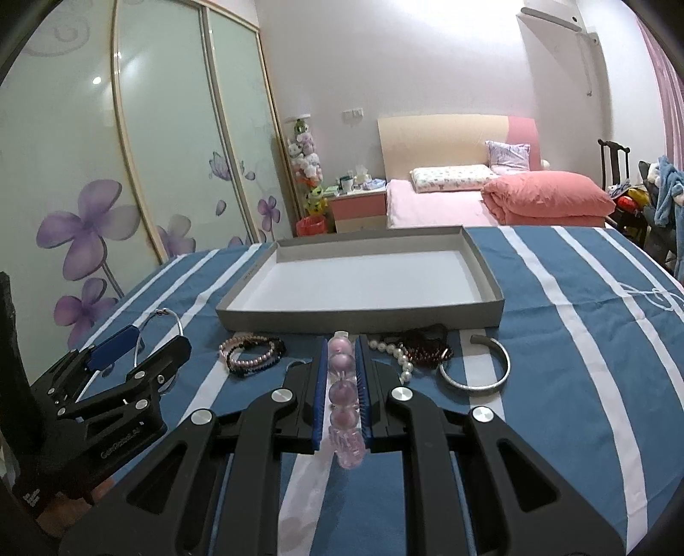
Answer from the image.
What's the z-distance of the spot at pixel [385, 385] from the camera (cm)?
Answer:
About 7.9 cm.
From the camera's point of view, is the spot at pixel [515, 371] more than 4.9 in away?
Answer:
Yep.
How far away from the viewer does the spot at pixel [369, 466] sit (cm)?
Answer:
About 14.8 cm.
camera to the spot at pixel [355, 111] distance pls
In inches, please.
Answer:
About 75.3 in.
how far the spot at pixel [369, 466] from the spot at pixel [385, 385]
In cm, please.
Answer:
About 11.8 cm.
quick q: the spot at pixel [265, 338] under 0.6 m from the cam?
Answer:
Yep.
